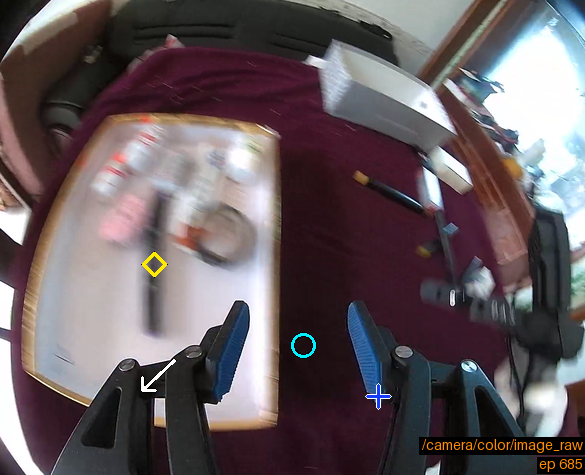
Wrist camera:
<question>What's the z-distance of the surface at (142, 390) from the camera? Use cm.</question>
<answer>5.5 cm.</answer>
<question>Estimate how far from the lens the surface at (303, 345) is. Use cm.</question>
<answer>Depth: 21.3 cm.</answer>
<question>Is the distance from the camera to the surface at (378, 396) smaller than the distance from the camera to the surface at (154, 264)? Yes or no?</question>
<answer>Yes.</answer>
